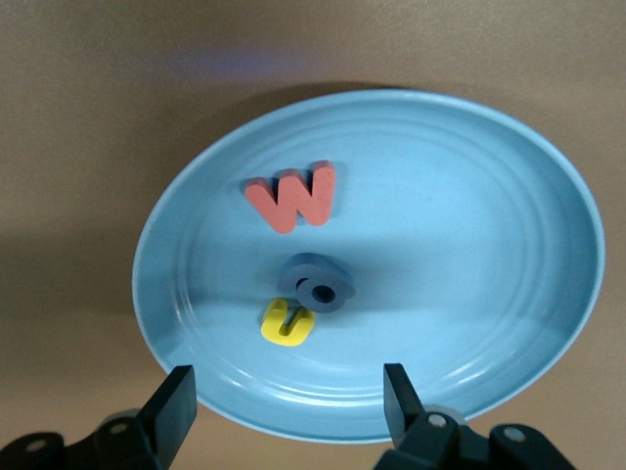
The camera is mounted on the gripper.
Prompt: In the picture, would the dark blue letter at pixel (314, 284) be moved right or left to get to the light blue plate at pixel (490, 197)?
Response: Right.

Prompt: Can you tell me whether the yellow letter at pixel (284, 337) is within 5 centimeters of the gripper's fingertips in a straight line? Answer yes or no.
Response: Yes.

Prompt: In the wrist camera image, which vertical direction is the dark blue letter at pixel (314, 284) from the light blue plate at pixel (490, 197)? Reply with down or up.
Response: Down.

